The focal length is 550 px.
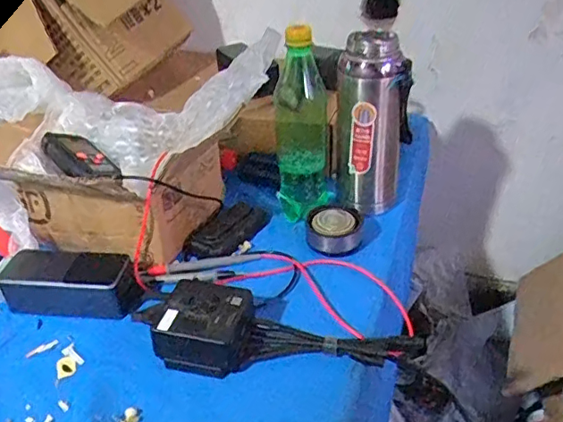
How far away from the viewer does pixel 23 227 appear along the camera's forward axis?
635mm

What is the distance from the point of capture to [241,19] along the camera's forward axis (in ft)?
3.40

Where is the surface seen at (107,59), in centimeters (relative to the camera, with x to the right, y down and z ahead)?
(-24.8, -21.6, 78.5)

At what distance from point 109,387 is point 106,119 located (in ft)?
1.23

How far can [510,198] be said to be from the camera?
110.1 cm

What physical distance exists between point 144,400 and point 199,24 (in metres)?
0.72

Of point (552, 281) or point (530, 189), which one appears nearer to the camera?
point (552, 281)

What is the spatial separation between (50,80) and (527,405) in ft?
3.15

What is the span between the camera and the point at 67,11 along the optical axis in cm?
74.8

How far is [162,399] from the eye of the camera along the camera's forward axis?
0.49 meters

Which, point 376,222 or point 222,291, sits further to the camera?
point 376,222

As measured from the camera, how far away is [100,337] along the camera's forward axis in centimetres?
54.3

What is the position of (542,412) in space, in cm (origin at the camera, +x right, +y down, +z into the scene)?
(47.2, 36.4, 99.4)

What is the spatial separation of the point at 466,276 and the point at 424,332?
5.42 inches

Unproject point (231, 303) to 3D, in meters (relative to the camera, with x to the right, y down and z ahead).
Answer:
(-0.047, 0.087, 0.518)

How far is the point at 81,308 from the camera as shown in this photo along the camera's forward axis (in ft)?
1.87

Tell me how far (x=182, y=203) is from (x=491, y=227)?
82.9 cm

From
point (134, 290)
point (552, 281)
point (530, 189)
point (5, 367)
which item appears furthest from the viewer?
point (530, 189)

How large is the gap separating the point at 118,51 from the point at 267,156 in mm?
263

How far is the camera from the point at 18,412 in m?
0.48

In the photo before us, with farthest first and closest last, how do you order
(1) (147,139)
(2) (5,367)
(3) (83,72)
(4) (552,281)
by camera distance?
(4) (552,281) → (3) (83,72) → (1) (147,139) → (2) (5,367)

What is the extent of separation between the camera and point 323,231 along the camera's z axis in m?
0.64

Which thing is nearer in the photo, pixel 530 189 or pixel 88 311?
pixel 88 311
